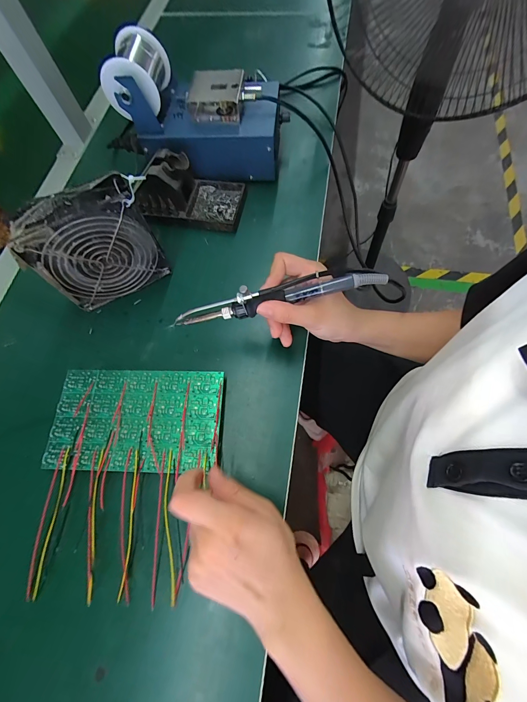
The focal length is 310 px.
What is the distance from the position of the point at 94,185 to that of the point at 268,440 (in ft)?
0.993

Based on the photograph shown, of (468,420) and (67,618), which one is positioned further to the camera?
(67,618)

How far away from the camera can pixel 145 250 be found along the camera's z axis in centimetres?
34.7

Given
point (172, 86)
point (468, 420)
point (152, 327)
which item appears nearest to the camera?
point (468, 420)

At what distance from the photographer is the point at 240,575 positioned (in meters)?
0.216

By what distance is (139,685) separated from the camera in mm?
248

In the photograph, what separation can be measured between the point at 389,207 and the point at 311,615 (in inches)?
35.49

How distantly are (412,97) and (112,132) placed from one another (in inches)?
18.41

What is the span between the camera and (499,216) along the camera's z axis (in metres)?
1.342

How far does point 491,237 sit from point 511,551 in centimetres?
154.2

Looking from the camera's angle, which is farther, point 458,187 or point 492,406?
point 458,187

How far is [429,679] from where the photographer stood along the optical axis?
19.7cm

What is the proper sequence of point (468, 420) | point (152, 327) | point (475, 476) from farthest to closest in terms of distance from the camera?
point (152, 327) > point (468, 420) > point (475, 476)

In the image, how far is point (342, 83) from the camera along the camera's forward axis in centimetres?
53.9

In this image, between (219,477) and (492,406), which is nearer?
(492,406)

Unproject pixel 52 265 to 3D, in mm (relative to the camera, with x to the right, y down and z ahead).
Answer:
(-213, -87, 310)

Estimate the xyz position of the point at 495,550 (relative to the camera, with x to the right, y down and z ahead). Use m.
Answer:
(0.122, 0.105, 0.161)

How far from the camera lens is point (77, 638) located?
258 millimetres

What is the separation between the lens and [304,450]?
1.005 m

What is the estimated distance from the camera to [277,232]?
1.427 ft

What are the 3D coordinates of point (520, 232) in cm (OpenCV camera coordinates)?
(111.3, -51.6, 133.2)

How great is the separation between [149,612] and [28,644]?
0.104 metres

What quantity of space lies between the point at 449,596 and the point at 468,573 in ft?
0.089
